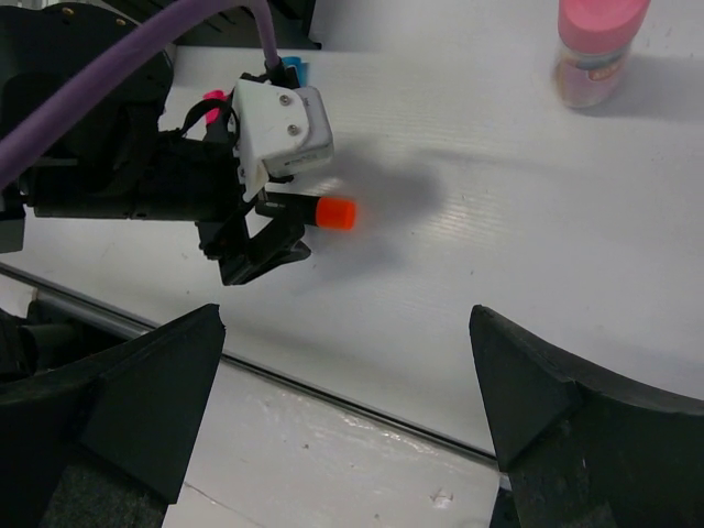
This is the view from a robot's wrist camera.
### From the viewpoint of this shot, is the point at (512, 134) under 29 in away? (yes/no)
Yes.

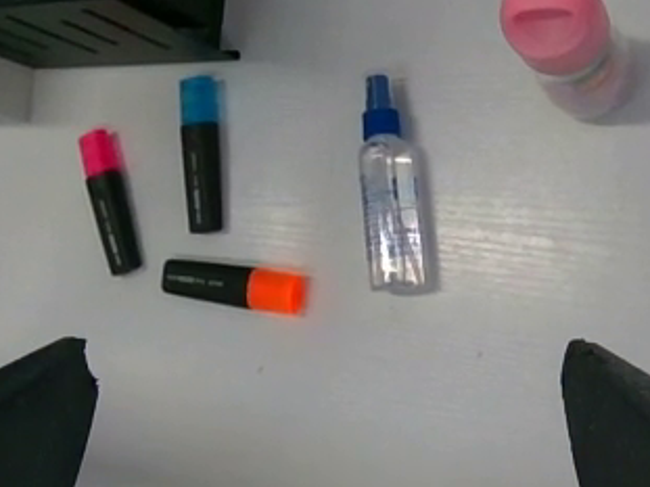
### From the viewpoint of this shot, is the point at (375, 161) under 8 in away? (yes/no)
No.

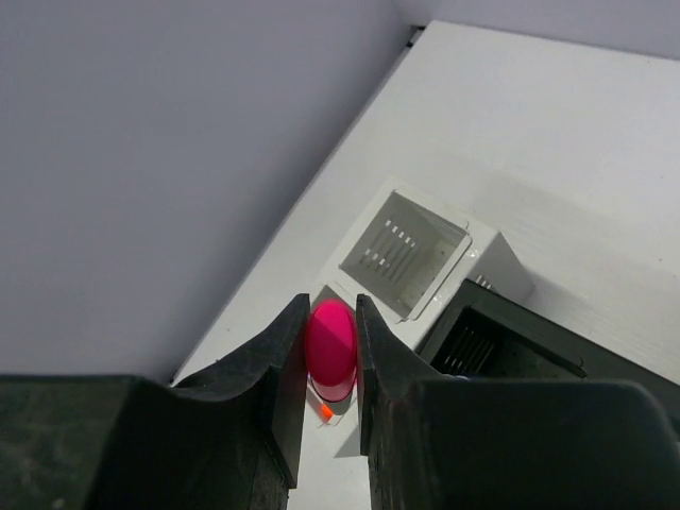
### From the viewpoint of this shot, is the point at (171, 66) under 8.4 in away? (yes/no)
No.

